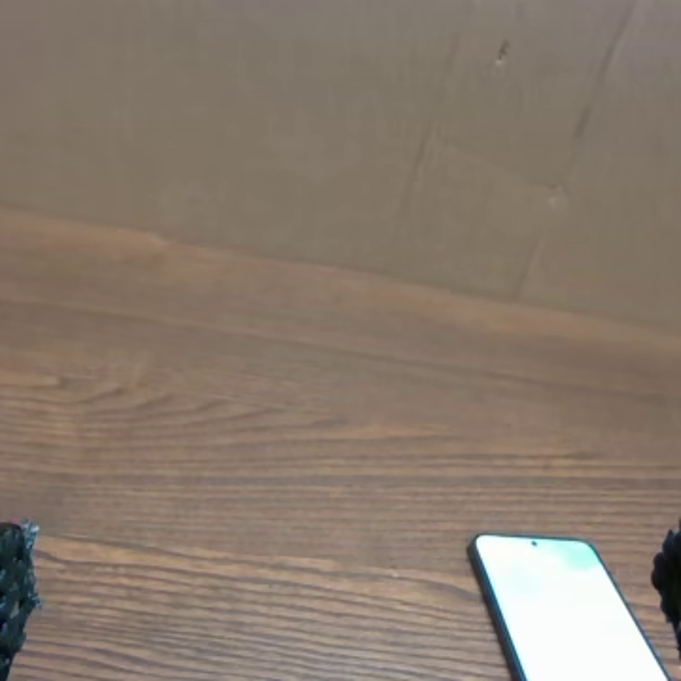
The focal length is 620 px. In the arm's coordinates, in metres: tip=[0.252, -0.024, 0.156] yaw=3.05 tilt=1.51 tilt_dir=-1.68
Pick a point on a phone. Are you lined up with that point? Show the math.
Phone: pixel (570, 634)
Going straight down, the gripper lands: below the picture
Offset right in the picture ~ 0.160 m
Offset up in the picture ~ 0.119 m
Picture right, in the arm's axes = (cos(yaw), sin(yaw)) = (cos(3.05), sin(3.05)) = (-0.996, 0.091)
Picture up, in the arm's axes = (-sin(yaw), cos(yaw)) = (-0.091, -0.996)
Move = offset right * picture right + offset up * picture up = 0.160 * (-0.996, 0.091) + 0.119 * (-0.091, -0.996) = (-0.170, -0.104) m
New position = tip + move = (0.252, -0.024) + (-0.170, -0.104) = (0.082, -0.128) m
Length of the move = sqrt((-0.170)**2 + (-0.104)**2) = 0.199 m
Lined up (within 0.02 m)? 0.199 >= 0.02, so no
